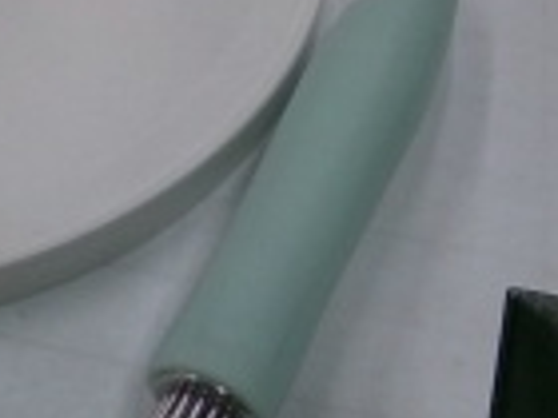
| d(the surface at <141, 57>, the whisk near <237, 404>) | 81 mm. |
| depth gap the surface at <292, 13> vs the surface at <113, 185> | 31 mm. |
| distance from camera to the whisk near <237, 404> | 134 mm. |
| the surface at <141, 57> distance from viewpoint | 182 mm. |
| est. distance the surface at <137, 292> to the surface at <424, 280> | 57 mm. |
